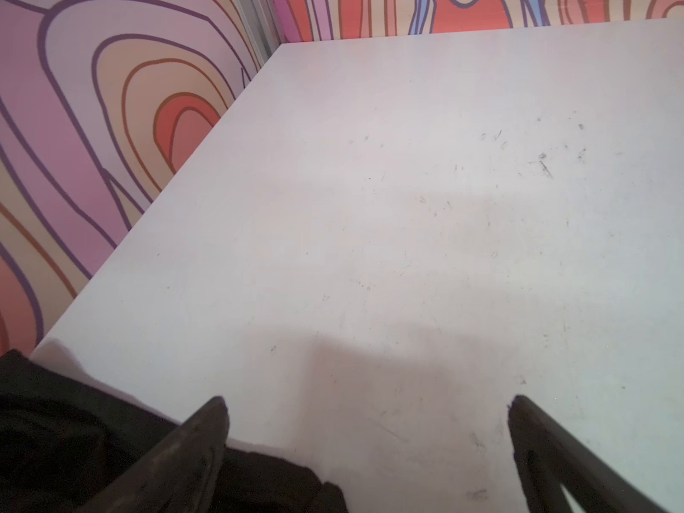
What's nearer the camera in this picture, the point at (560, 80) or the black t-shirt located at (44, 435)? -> the black t-shirt located at (44, 435)
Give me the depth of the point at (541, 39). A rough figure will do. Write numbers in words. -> eleven inches
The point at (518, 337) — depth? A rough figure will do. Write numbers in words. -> five inches
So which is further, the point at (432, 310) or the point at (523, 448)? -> the point at (432, 310)
